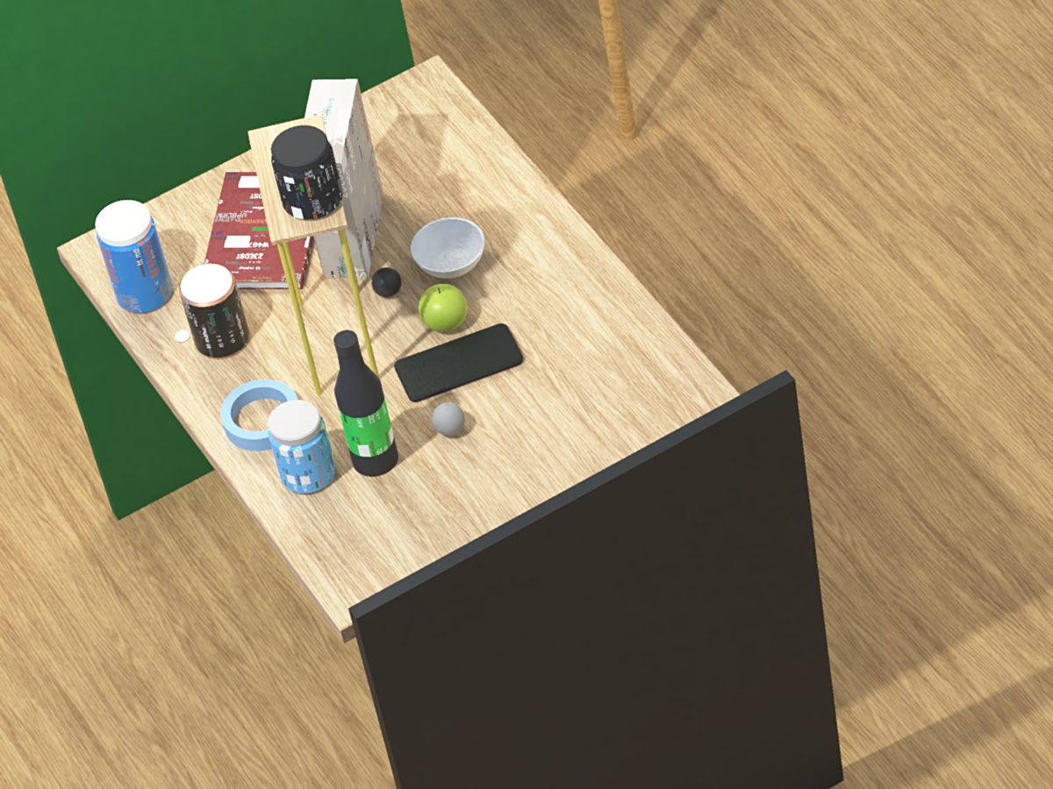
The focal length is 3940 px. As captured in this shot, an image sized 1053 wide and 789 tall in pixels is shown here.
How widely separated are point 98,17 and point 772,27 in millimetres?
1525

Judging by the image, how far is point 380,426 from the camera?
4938 mm

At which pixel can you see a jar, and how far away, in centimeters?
[133, 256], 515.3 centimeters

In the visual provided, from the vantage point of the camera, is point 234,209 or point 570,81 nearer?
point 234,209

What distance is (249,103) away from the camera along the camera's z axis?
5540 millimetres

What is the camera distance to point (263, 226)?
5.29 meters

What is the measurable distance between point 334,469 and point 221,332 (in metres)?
0.27

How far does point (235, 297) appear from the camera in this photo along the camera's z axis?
511.3 cm

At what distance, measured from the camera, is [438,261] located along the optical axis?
5.23 m

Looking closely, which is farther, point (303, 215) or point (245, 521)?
point (245, 521)

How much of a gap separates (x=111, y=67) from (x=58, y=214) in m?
0.24

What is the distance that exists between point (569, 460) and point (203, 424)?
49.1 cm

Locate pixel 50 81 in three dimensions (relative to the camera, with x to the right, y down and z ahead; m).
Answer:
(-0.643, -0.424, 5.318)

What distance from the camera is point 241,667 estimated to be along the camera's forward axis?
5.73 meters

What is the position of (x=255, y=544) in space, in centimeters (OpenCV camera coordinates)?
(-40.4, 22.5, 587.8)

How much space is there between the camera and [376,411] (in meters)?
4.92

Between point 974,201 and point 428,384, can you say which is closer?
point 428,384

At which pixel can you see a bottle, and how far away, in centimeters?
(363, 410), 490.4 centimeters

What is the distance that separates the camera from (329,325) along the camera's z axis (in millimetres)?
5181
